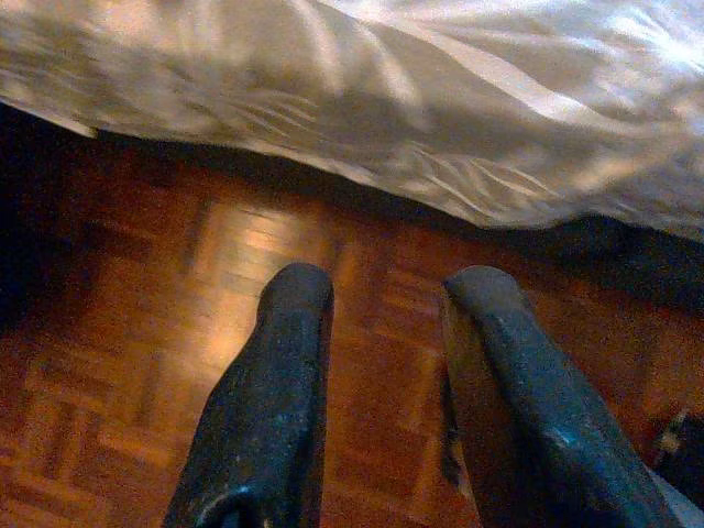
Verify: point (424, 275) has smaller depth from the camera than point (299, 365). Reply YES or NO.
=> NO
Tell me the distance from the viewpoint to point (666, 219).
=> It's roughly 11.4 in from the lens.
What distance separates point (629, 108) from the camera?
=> Roughly 9.0 in.
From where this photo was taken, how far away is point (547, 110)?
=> Depth: 9.3 in.
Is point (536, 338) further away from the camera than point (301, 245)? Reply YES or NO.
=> NO
